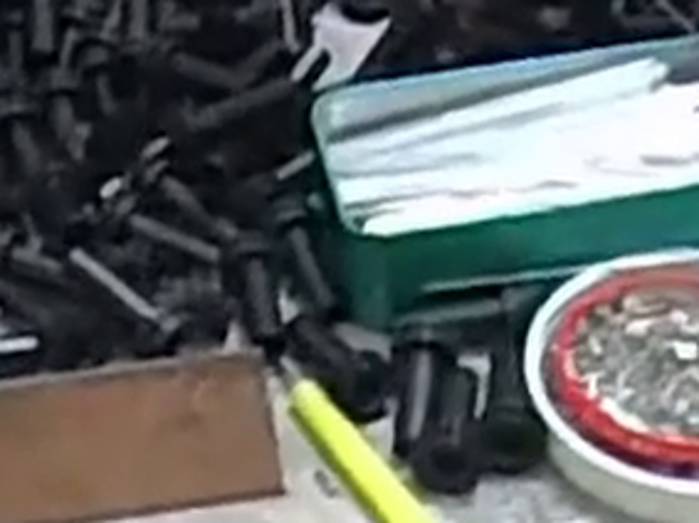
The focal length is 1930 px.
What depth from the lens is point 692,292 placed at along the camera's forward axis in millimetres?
532

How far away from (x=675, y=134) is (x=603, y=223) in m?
0.045

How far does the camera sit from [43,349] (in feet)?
1.714

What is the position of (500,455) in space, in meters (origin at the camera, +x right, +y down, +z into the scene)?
(0.039, 0.050, 0.498)

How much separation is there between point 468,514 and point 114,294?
0.114 metres

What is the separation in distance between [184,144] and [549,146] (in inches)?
4.22

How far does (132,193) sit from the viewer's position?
1.868 feet

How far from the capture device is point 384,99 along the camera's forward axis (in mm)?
569

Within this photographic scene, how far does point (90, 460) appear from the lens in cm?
48.7

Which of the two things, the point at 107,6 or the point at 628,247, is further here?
the point at 107,6

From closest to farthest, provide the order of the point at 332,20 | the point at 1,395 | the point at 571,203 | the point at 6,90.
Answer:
the point at 1,395
the point at 571,203
the point at 6,90
the point at 332,20

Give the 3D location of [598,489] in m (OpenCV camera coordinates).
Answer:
(0.064, 0.058, 0.488)

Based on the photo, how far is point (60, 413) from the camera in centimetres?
48.7

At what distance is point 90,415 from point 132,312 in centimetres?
4.2

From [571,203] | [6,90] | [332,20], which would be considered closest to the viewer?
[571,203]

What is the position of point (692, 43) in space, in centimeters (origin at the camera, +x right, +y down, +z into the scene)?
(10.3, -6.6, 58.0)

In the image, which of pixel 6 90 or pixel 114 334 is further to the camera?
pixel 6 90

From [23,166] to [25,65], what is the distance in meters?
0.047

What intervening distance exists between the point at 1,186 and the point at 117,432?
119 mm

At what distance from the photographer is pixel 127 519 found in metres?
0.486

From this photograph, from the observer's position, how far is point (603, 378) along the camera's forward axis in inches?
19.95

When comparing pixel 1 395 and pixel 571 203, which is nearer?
pixel 1 395

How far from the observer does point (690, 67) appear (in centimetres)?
57.9
